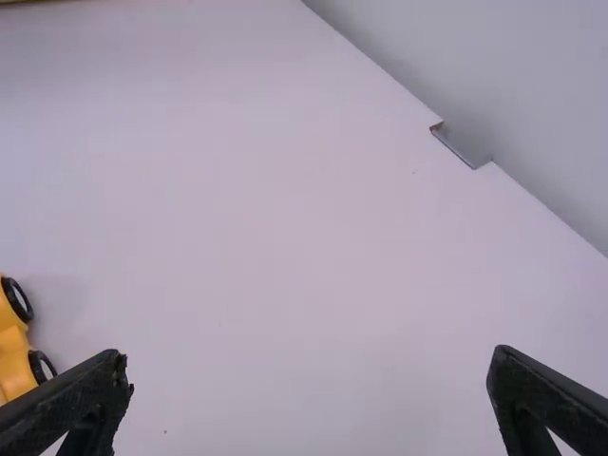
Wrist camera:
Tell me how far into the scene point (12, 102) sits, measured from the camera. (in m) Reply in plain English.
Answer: Around 0.303 m.
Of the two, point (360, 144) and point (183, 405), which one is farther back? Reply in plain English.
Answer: My answer is point (360, 144).
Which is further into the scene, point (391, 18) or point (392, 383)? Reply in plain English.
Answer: Point (391, 18) is deeper.
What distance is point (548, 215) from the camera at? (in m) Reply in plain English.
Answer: Depth: 0.342 m.
